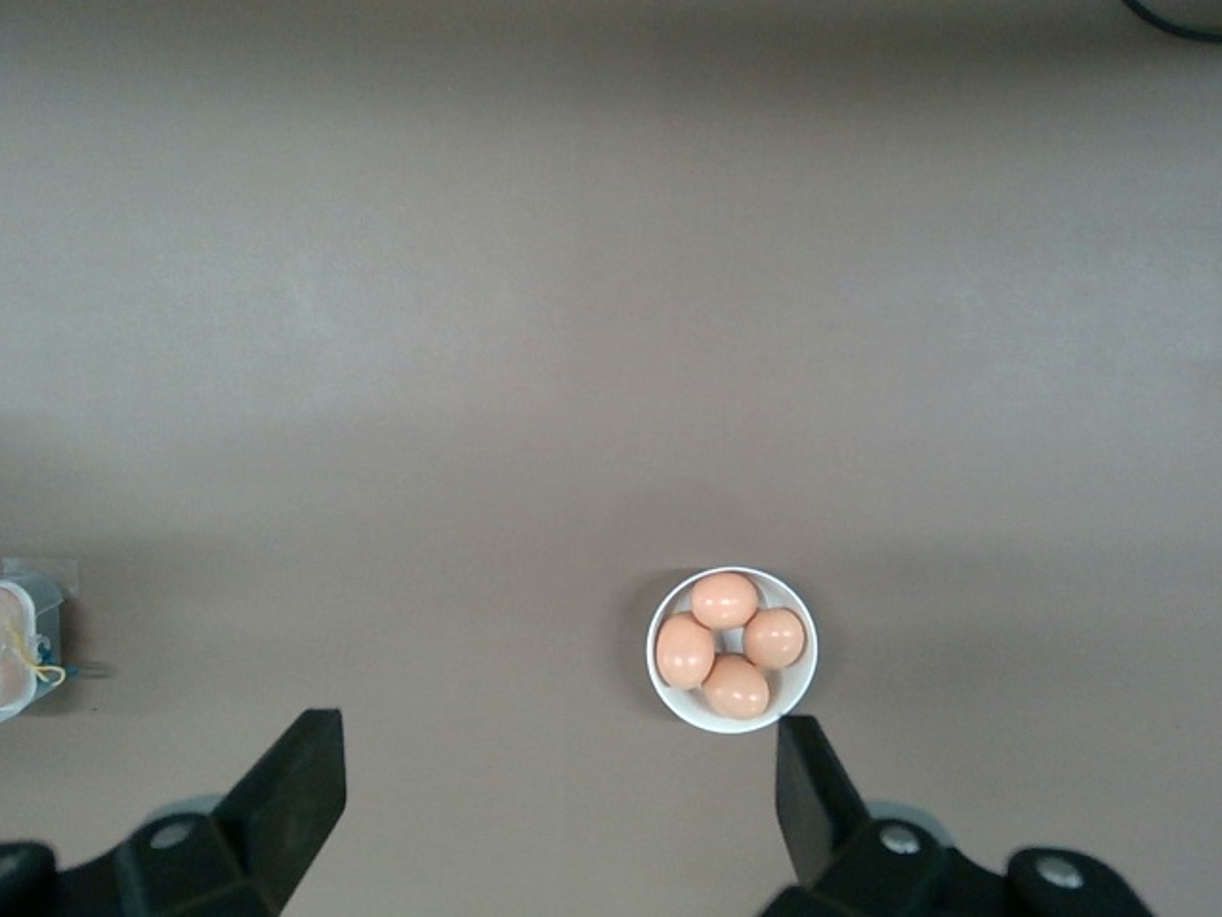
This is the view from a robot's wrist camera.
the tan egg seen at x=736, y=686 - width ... 4 centimetres.
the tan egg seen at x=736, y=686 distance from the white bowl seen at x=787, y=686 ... 4 centimetres.
